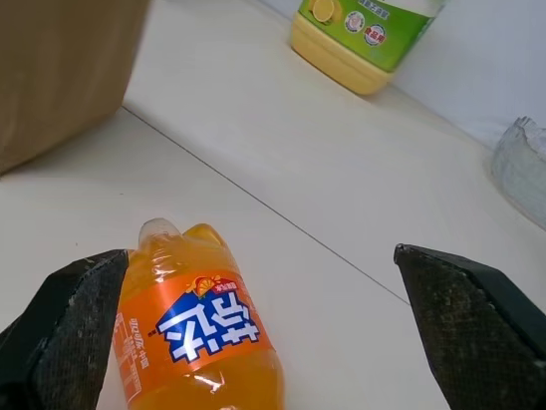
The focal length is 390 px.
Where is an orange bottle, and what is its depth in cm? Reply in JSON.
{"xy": [201, 372], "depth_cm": 13.5}
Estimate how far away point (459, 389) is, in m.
0.075
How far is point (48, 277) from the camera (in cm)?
7.8
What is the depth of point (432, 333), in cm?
8.5
